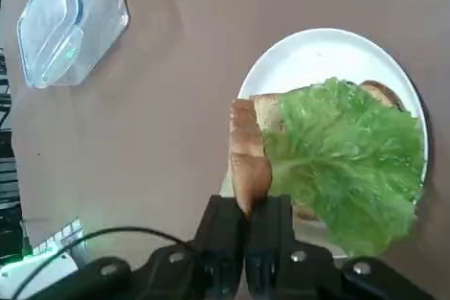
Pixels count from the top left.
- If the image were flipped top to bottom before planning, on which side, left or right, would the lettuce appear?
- Right.
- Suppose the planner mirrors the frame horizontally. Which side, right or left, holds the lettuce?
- Left.
